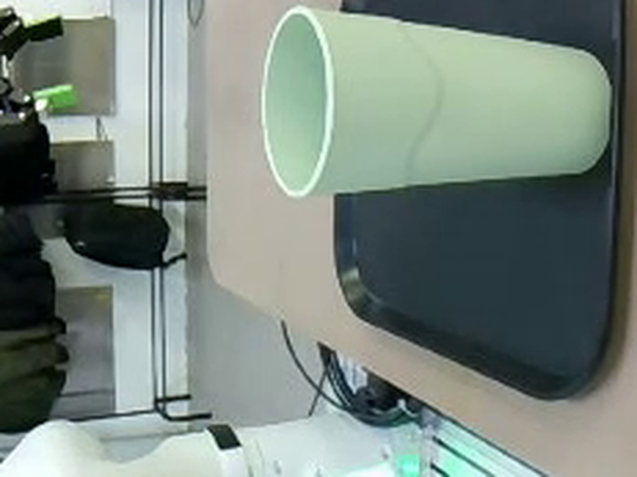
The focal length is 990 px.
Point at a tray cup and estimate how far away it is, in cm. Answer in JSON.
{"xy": [445, 108], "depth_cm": 42.7}
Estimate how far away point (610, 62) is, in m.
0.465
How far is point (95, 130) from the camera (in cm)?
415.2
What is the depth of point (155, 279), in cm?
434.5
